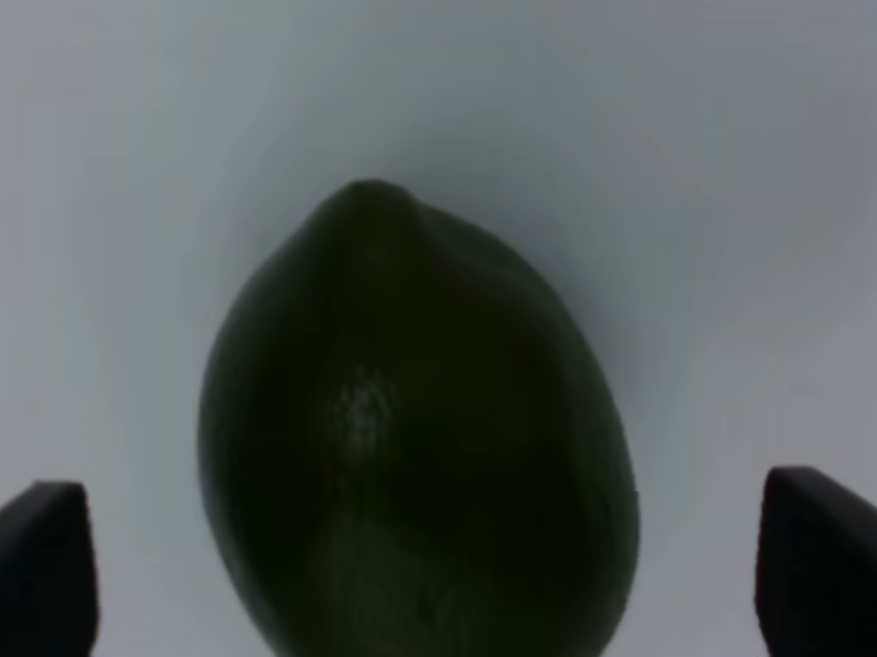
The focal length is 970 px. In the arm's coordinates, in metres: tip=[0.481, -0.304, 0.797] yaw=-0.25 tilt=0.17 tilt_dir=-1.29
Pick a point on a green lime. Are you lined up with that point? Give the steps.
Green lime: pixel (413, 435)
Spot straight below the gripper: (420, 520)
Error right in the image ≈ -0.001 m
Error up in the image ≈ 0.010 m
Image right, in the arm's axes = (cos(yaw), sin(yaw)) = (cos(-0.25), sin(-0.25)) = (0.969, -0.247)
Image up, in the arm's axes = (-sin(yaw), cos(yaw)) = (0.247, 0.969)
Move = error right × image right + error up × image up = -0.001 × (0.969, -0.247) + 0.010 × (0.247, 0.969) = (0.002, 0.010) m
Goal = tip + move = (0.481, -0.304) + (0.002, 0.010) = (0.483, -0.294) m
Length of the move = √(0.002² + 0.010²) = 0.010 m
Lined up (within 0.02 m)? 0.010 < 0.02, so yes
